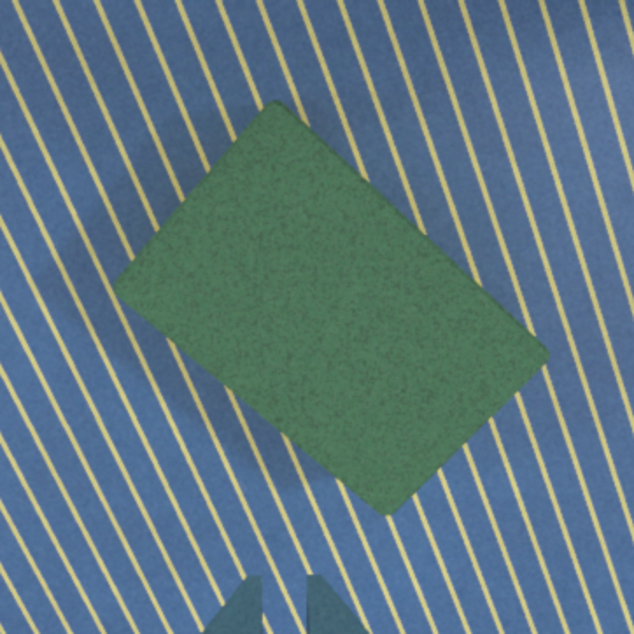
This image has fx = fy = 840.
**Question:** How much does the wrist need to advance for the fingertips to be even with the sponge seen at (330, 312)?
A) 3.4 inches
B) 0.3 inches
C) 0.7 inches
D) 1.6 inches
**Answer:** A

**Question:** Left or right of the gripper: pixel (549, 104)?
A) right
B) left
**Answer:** A

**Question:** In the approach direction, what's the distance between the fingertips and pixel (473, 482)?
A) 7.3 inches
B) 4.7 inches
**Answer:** B

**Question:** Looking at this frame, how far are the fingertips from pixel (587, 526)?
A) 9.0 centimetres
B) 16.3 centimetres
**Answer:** B

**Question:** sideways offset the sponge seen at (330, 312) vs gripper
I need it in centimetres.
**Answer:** 1.2 centimetres right

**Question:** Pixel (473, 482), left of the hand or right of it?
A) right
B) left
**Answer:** A

